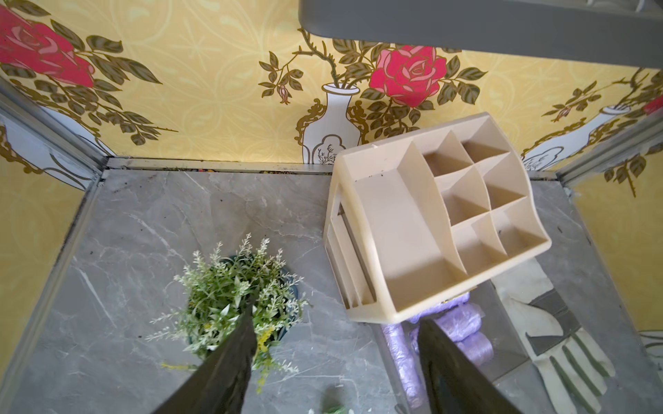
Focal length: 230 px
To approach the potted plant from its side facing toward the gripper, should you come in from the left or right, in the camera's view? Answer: Right
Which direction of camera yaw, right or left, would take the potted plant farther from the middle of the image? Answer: Right
